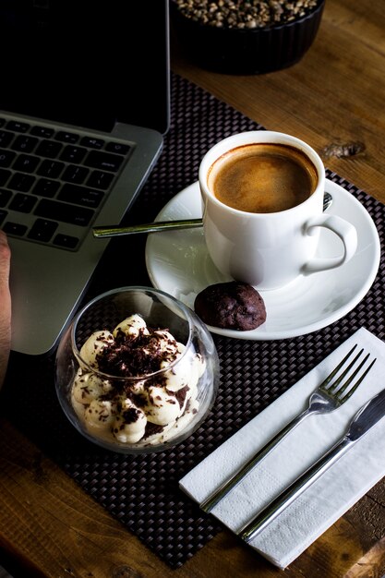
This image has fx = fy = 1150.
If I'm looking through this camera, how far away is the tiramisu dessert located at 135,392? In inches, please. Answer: 26.6 in
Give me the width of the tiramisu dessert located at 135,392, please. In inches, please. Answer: 3.0 in
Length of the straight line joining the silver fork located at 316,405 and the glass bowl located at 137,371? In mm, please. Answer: 121 mm
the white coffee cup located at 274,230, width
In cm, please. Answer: 9.5 cm
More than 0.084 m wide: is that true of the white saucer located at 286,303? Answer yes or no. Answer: yes
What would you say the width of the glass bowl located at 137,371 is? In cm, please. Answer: 10.0 cm
